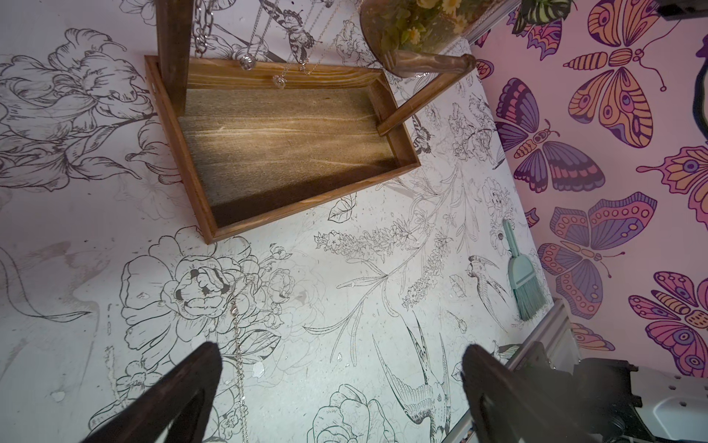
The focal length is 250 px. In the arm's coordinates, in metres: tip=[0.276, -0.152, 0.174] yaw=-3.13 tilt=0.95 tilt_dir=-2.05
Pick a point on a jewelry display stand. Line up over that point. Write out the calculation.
Jewelry display stand: at (283, 153)
Spot straight below the gripper: (242, 329)
Offset right in the picture ≈ 0.022 m
Offset up in the picture ≈ 0.176 m
Picture right, in the arm's axes = (cos(yaw), sin(yaw)) = (cos(-3.13), sin(-3.13)) = (-1.000, -0.012)
Picture up, in the arm's axes = (-sin(yaw), cos(yaw)) = (0.012, -1.000)
Move = offset right · picture right + offset up · picture up = 0.022 · (-1.000, -0.012) + 0.176 · (0.012, -1.000) = (-0.020, -0.176) m
Target = tip + move = (0.276, -0.152) + (-0.020, -0.176) = (0.256, -0.328) m
Distance to move = √((-0.020)² + (-0.176)²) = 0.177 m
Lined up before the move (within 0.02 m)? 0.177 ≥ 0.02, so no
